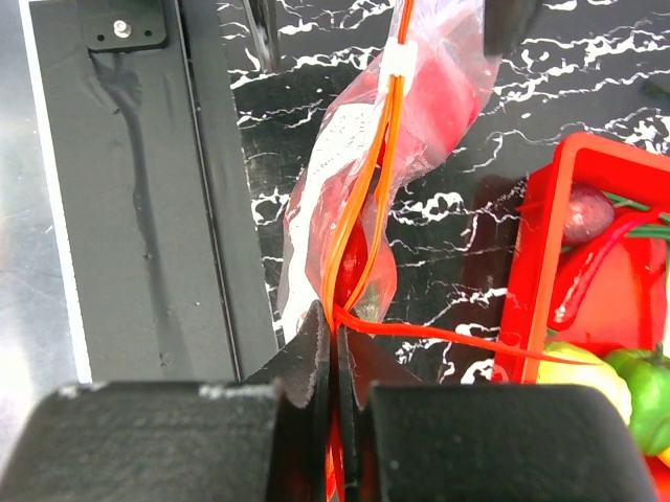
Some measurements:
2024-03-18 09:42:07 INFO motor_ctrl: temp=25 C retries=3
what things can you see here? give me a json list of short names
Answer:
["clear plastic bag", "orange cords", "white clip", "red tray", "green pepper", "red chili pepper", "black gripper", "dark grey panel"]
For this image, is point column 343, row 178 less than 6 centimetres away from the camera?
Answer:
No
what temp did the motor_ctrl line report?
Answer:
25 C
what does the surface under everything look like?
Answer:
it's a glossy black marble-look surface with white veins.
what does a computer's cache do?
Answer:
it keeps recently or often used data close by so it can be reached faster.
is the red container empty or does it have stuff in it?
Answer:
it has stuff in it
